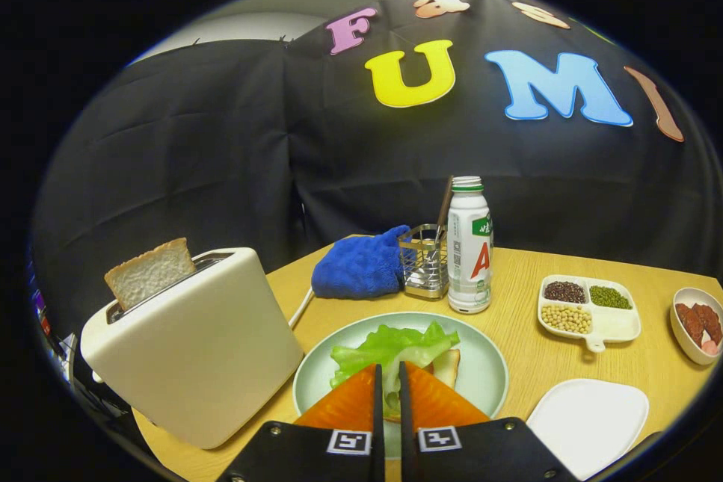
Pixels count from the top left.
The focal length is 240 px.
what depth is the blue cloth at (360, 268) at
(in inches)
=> 16.7 inches
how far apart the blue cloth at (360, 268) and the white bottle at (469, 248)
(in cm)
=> 20.3 centimeters
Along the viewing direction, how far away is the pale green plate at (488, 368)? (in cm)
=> 20.9 centimeters
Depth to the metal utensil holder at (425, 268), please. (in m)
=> 0.383 meters
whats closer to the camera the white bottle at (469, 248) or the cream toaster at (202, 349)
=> the cream toaster
